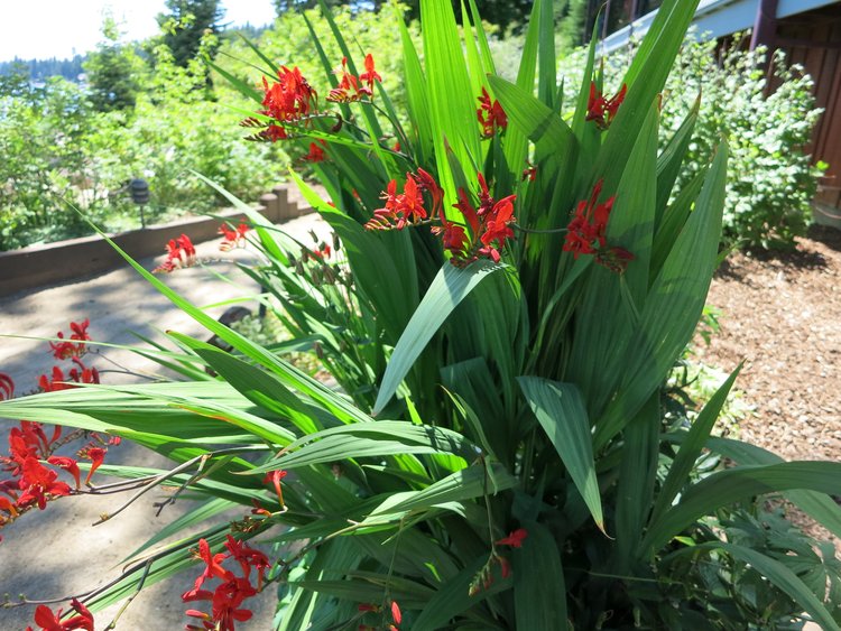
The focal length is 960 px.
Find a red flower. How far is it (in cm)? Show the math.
Pixel: (484, 224)
Edges: (473, 260), (483, 176)
Size in the image = √((483 - 473)² + (260 - 176)²) = 85 px
Physical size ≈ 9.9 cm
Distance = focal length · physical size / size in the image = 960 · 9.9 / 85 = 111.8 cm
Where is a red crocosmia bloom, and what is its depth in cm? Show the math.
Pixel: (594, 233)
Edges: (582, 201), (612, 270)
Size in the image = √((612 - 582)² + (270 - 201)²) = 75 px
Physical size ≈ 9.0 cm
Distance = focal length · physical size / size in the image = 960 · 9.0 / 75 = 115.2 cm
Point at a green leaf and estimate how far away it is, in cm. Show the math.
Pixel: (671, 305)
Edges: (599, 448), (727, 150)
Size in the image = √((727 - 599)² + (448 - 150)²) = 324 px
Physical size ≈ 38.4 cm
Distance = focal length · physical size / size in the image = 960 · 38.4 / 324 = 113.8 cm
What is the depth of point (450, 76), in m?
1.377
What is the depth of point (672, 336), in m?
1.146
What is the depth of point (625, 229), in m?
1.152
